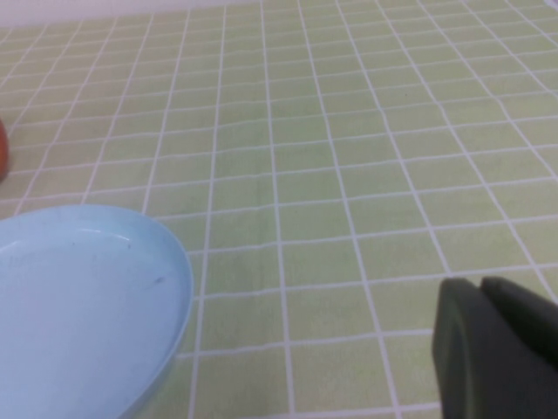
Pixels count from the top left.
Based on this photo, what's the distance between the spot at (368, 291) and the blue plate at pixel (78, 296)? Taking depth into account, the spot at (368, 291) and the blue plate at pixel (78, 296) are 172 millimeters apart.
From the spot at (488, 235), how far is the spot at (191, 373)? The distance separating the spot at (488, 235) and the spot at (191, 373) is roughly 199 millimeters.
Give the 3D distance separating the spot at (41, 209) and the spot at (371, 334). Straight-line distance, the spot at (41, 209) to the spot at (371, 334): 256 millimeters.
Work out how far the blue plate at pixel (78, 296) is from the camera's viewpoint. The blue plate at pixel (78, 296) is at a depth of 319 millimeters.
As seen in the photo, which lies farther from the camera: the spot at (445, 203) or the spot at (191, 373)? Between the spot at (445, 203) and the spot at (191, 373), the one lying at greater depth is the spot at (445, 203).
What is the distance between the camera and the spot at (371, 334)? Judging by eye, the spot at (371, 334) is 283 millimeters from the camera.
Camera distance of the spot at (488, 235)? The photo places the spot at (488, 235) at a depth of 333 millimeters.
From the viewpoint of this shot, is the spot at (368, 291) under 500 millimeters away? Yes.
